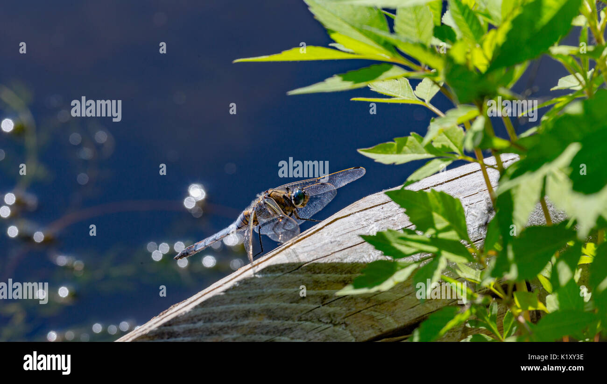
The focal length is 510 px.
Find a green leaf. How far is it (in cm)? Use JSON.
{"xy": [307, 55], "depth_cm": 14.3}
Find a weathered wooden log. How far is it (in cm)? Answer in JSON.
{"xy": [324, 276], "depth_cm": 17.9}
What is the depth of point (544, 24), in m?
0.132
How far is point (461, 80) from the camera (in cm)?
13.1
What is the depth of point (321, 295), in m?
0.178
